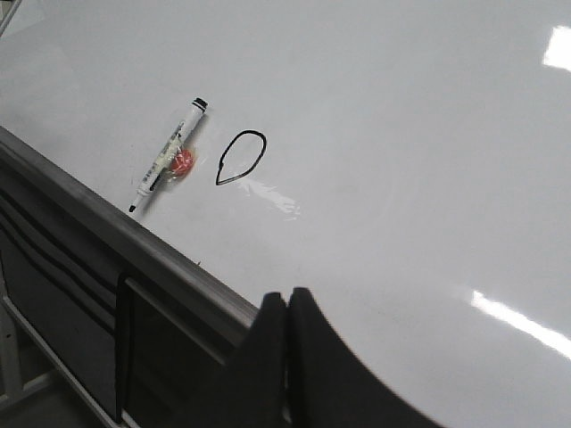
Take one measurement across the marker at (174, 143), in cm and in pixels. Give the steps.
Real span ≈ 14.2 cm
Edges: (130, 212), (202, 100)
Span in pixels = √((202 − 130)² + (212 − 100)²) = 133 px
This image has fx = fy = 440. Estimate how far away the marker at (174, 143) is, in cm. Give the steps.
Depth = focal length × real span / span in pixels = 440 × 14.2 / 133 = 47.0 cm
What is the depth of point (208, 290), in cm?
40.7
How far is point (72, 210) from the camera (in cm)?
55.7
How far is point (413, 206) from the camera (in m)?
0.348
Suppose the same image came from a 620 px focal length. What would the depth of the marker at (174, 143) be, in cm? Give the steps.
Depth = focal length × real span / span in pixels = 620 × 14.2 / 133 = 66.2 cm
